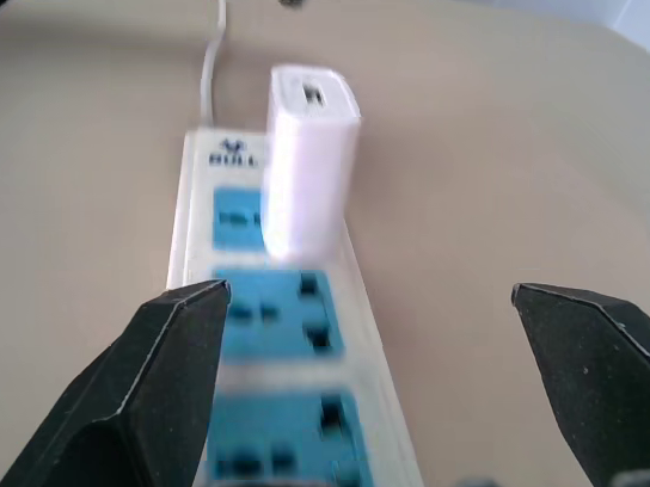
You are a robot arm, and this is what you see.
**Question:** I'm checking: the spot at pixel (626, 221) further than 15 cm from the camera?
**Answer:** Yep

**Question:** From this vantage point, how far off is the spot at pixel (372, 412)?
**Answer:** Around 12.9 cm

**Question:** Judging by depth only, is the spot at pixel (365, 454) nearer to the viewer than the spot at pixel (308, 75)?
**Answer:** Yep

